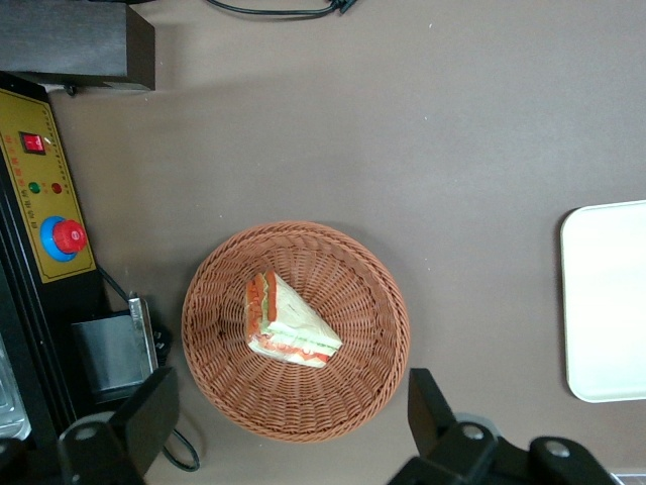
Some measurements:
- the sandwich at pixel [288, 323] to the tray at pixel [606, 304] dist: 16 inches.
- the sandwich at pixel [288, 323] observed depth: 17 inches.
- camera range to the tray at pixel [606, 304]: 20 inches.
- the control box at pixel [45, 202] or the point at [183, 435] in front: The control box at pixel [45, 202].
- viewer distance to the basket at pixel [217, 334]: 22 inches.
- the point at [394, 53] distance from lens: 20 inches.
- the point at [305, 18] camera depth: 20 inches.
- camera depth of the point at [270, 428]: 20 inches.
